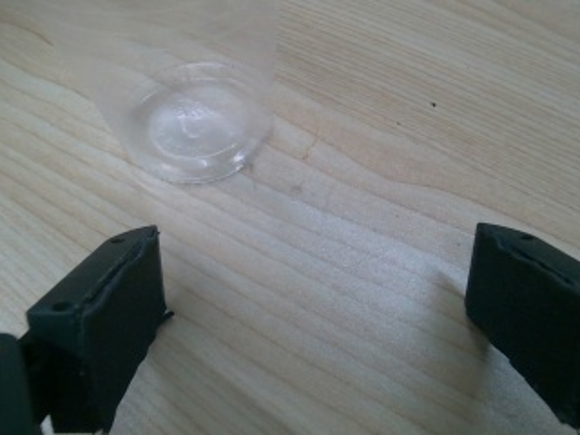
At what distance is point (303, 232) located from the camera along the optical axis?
0.112 metres

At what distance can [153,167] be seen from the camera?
0.118 metres

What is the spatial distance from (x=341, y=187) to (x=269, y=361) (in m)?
0.055

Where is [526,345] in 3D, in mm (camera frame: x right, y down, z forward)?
(43, 23, 72)

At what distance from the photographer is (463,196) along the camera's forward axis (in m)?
0.120

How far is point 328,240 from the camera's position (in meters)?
0.112

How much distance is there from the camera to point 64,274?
10.4 centimetres

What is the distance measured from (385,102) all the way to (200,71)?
6.5 centimetres

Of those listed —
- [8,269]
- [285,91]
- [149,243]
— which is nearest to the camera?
[149,243]

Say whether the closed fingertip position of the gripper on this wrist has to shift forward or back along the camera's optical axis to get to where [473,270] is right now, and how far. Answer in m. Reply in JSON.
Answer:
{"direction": "back", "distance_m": 0.027}

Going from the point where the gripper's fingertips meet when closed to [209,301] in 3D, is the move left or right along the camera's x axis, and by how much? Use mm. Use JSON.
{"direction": "left", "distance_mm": 27}

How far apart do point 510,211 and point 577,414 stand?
0.220 ft

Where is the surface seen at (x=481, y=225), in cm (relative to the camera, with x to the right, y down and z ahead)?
(4.1, 0.2, 8.5)

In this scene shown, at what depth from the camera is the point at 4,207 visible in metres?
0.115

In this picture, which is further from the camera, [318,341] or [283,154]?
[283,154]

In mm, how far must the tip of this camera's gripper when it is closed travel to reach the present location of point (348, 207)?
15

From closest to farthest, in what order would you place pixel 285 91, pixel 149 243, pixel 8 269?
pixel 149 243 < pixel 8 269 < pixel 285 91

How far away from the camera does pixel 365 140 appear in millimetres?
129

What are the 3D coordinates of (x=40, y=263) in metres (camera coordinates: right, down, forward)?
(-0.069, 0.013, 0.106)

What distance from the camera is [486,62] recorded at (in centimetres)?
14.9

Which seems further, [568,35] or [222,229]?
[568,35]

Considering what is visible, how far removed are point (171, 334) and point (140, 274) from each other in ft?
0.101

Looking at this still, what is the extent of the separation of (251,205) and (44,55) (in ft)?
0.346

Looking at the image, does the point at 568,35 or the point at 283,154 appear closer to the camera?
the point at 283,154

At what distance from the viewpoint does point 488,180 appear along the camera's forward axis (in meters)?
0.122

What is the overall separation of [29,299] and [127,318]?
0.052 meters

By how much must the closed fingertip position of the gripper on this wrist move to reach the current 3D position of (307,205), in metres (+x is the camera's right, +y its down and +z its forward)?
(-0.001, -0.010, 0.004)
